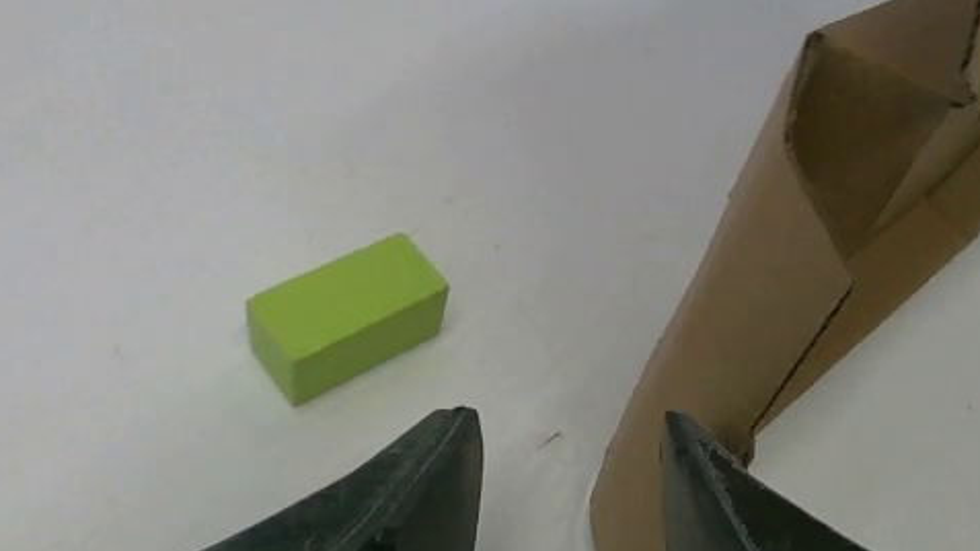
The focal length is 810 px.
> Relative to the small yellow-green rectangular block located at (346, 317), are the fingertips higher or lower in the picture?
The fingertips are lower in the picture.
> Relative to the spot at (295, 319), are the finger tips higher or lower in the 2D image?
The finger tips are lower in the 2D image.
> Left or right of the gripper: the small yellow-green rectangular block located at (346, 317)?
Relative to my fingers, the small yellow-green rectangular block located at (346, 317) is on my left.
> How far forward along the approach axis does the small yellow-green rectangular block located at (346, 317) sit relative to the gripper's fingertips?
For the fingertips to be even with the small yellow-green rectangular block located at (346, 317), the arm must advance 2.3 inches.
